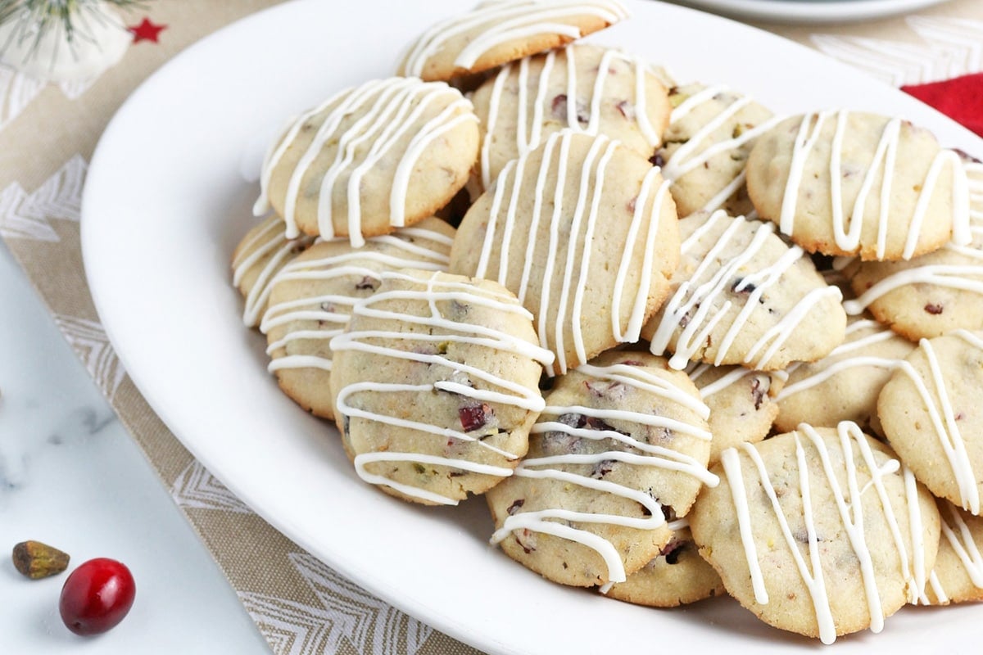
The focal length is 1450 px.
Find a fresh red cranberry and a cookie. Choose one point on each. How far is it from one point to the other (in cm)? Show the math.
Fresh red cranberry: pixel (97, 596), depth ~ 34.6 cm
Cookie: pixel (817, 530), depth ~ 32.4 cm
Offset across the image ~ 16.8 cm
Depth offset = 34.6 - 32.4 = 2.2 cm
Distance = sqrt(offset across the image**2 + depth offset**2) = sqrt(16.8**2 + 2.2**2) = 16.9 cm
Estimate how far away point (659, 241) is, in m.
0.343
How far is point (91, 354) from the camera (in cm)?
40.0
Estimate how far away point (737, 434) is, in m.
0.341
